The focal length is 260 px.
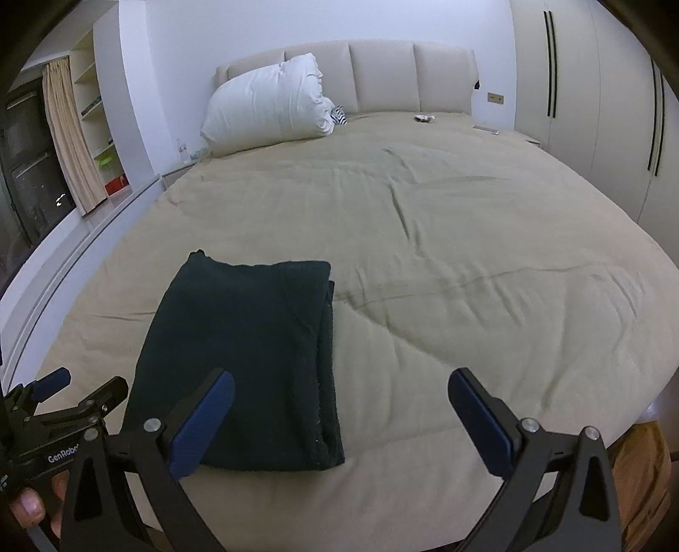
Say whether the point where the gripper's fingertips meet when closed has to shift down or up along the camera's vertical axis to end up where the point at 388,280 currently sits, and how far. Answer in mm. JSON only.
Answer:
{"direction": "up", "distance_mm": 54}

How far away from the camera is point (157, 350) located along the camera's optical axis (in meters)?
0.23

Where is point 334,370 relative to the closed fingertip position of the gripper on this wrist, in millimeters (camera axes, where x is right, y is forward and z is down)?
(-6, 102, 33)

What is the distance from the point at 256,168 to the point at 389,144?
1.497ft

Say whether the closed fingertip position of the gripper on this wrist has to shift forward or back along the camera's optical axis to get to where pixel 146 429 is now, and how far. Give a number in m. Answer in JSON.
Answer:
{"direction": "back", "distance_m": 0.069}

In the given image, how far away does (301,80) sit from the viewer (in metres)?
0.86

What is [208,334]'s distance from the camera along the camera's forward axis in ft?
0.84

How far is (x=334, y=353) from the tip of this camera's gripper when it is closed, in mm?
118

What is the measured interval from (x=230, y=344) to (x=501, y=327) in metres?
0.28

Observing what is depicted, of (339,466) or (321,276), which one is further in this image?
(321,276)

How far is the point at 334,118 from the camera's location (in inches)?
48.54

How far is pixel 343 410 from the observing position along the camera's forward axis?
0.667 ft

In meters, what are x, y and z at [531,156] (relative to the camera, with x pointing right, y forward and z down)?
(0.708, 0.668, -0.509)

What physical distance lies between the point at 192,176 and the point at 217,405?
108.8 cm

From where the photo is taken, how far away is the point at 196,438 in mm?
71

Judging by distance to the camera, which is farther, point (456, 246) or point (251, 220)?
point (251, 220)

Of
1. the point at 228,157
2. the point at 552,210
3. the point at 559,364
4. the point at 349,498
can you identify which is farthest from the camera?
the point at 228,157

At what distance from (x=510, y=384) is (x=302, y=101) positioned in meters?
1.18

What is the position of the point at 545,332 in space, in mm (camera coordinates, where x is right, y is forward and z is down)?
(228, 221, 43)

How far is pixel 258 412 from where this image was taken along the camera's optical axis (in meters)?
0.20

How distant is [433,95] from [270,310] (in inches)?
71.94

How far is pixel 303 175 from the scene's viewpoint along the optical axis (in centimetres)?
63.5

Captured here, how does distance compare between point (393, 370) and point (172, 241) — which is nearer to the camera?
point (393, 370)

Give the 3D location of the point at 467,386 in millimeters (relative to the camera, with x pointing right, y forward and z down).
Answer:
(50, 90, 36)

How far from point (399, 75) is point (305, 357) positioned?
182.2 centimetres

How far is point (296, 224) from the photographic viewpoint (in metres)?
0.44

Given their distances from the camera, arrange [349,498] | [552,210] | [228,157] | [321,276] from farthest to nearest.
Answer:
[228,157] → [552,210] → [321,276] → [349,498]
